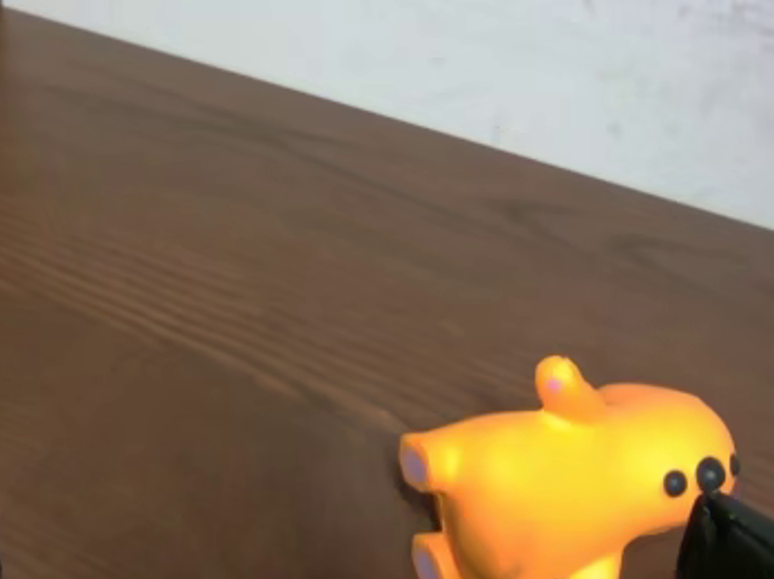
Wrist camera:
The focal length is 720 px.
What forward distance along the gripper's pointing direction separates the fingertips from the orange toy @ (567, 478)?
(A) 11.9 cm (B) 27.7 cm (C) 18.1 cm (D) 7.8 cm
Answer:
(A) 11.9 cm
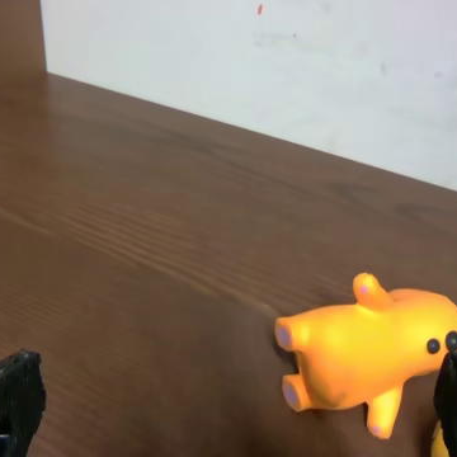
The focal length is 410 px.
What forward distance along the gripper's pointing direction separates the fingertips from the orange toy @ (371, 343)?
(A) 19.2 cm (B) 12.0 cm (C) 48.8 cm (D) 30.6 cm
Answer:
(B) 12.0 cm
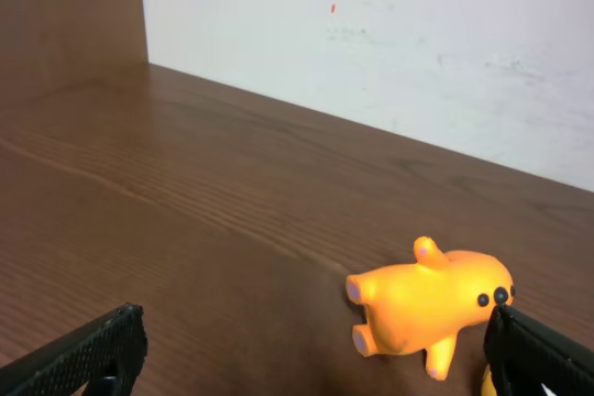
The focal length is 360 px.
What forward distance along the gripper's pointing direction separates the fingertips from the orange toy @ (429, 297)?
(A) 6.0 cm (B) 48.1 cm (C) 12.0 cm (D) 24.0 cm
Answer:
(C) 12.0 cm
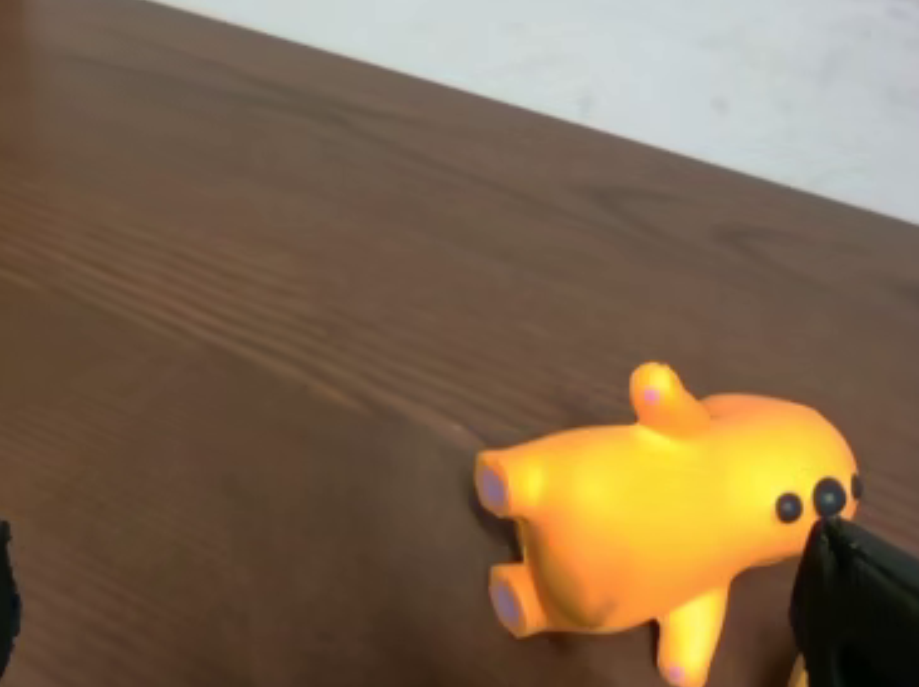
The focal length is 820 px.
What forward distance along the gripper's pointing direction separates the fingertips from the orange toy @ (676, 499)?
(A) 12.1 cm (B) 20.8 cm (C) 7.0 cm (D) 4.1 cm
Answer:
(A) 12.1 cm
